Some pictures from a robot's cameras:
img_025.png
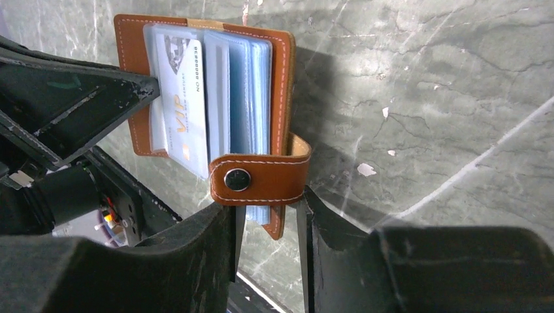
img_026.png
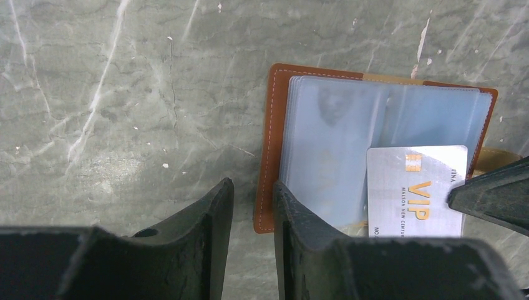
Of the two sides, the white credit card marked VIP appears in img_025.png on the left.
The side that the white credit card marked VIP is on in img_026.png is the right.
